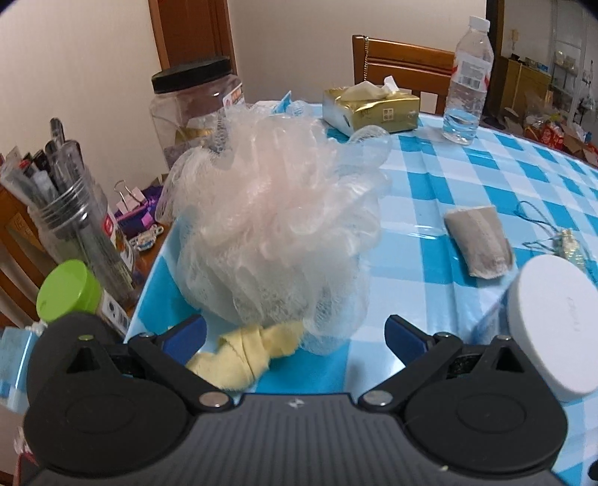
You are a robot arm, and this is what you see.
Out of point x=424, y=314 and point x=258, y=360, which is closer in?
Pretty sure it's point x=258, y=360.
How far do you reckon point x=424, y=314 is from point x=325, y=359? Roughly is fine.
Just about 0.08 m.
Which is at less depth: point x=393, y=140 or point x=495, y=380?
Point x=495, y=380 is in front.
